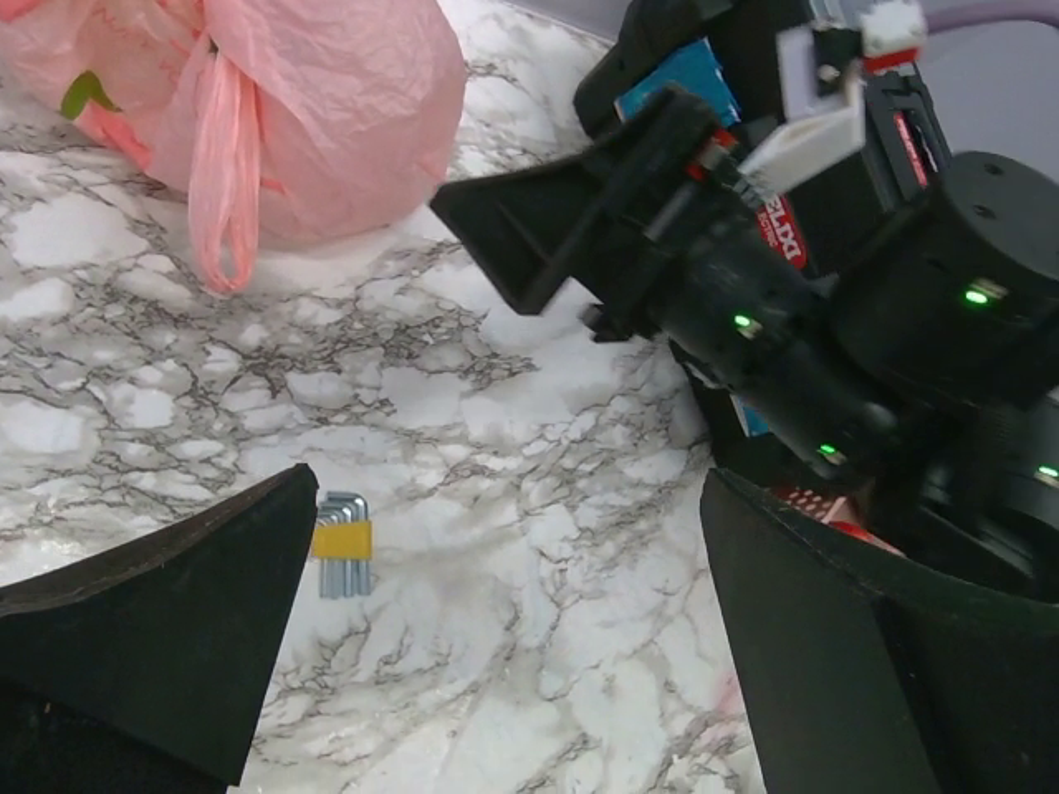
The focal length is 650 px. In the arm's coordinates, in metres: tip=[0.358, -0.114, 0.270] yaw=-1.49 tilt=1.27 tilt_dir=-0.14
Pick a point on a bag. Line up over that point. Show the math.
Bag: at (315, 116)
Going straight down, the gripper lands at: (248, 563)
Offset right in the image ≈ -0.023 m (measured in the arm's xy plane; from this camera angle, the point appears right of the landing spot)
Offset up in the image ≈ 0.199 m
Image right, in the arm's axes = (cos(yaw), sin(yaw)) = (cos(-1.49), sin(-1.49)) = (0.081, -0.997)
Image up, in the arm's axes = (-sin(yaw), cos(yaw)) = (0.997, 0.081)
Move = offset right · image right + offset up · image up = -0.023 · (0.081, -0.997) + 0.199 · (0.997, 0.081) = (0.197, 0.039) m
Goal = tip + move = (0.358, -0.114) + (0.197, 0.039) = (0.555, -0.075) m
Length of the move = √(0.197² + 0.039²) = 0.201 m
Lined up before the move (within 0.02 m)? 0.201 ≥ 0.02, so no
